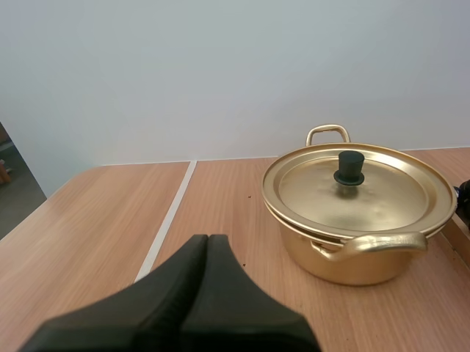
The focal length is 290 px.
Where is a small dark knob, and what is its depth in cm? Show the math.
Pixel: (349, 175)
Edge pixels: (348, 150), (348, 185)
Apparent size = 185 − 150 = 35 px
Physical size ≈ 3.3 cm
Distance from the camera = focal length × physical size ÷ apparent size = 290 × 3.3 ÷ 35 = 27.3 cm
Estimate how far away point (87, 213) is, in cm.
40.2
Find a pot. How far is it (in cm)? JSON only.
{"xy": [360, 208], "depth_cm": 23.8}
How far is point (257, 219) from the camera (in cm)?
35.4
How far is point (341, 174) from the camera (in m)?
0.269
